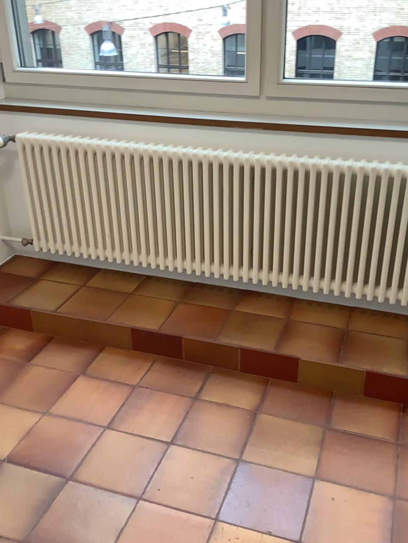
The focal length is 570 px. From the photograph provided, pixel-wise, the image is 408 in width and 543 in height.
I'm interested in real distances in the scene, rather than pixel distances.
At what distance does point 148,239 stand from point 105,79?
2.56 feet

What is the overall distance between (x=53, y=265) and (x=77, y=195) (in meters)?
0.49

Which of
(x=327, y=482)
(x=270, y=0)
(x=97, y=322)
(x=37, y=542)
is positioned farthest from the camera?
(x=97, y=322)

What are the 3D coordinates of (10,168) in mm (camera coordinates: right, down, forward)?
(-972, -518, 2897)

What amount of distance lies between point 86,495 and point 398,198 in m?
1.58

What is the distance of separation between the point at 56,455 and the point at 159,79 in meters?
1.66

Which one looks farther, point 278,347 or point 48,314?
point 48,314

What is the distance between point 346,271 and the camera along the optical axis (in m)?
2.46

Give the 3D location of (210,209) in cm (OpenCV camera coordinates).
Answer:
(3, -28, 252)

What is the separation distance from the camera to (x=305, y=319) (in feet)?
8.24

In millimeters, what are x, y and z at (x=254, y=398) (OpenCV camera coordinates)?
(195, 492, 2238)

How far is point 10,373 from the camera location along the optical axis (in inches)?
94.9

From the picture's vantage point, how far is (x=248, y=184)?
2.42m

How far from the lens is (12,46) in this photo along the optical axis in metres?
2.77

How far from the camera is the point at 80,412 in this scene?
2.19 meters

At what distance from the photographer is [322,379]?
2.25 meters

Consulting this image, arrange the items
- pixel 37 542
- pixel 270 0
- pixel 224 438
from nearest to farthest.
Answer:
pixel 37 542 < pixel 224 438 < pixel 270 0

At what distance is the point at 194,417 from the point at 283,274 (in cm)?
77

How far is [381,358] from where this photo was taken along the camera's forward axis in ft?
7.37

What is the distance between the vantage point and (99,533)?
1.72 metres

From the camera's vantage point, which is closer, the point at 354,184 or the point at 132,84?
the point at 354,184

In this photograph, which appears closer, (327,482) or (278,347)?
(327,482)

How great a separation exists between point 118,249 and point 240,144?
0.81 metres
